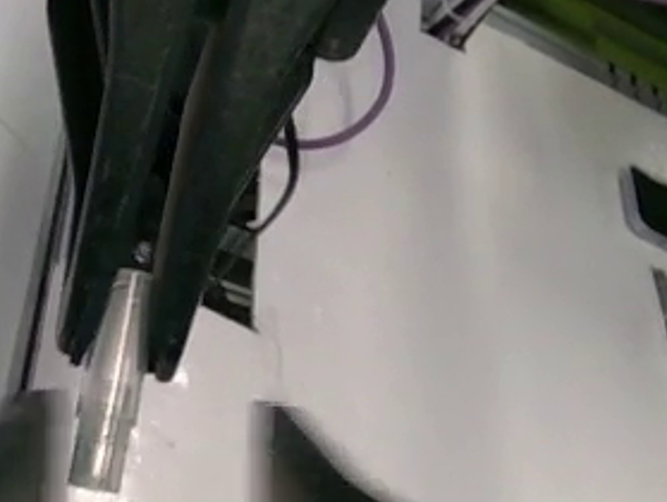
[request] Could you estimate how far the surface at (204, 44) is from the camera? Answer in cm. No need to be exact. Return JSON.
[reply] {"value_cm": 13}
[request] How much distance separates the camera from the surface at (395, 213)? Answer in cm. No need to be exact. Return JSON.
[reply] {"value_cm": 70}
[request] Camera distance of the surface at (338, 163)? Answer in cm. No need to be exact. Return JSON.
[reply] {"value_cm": 69}
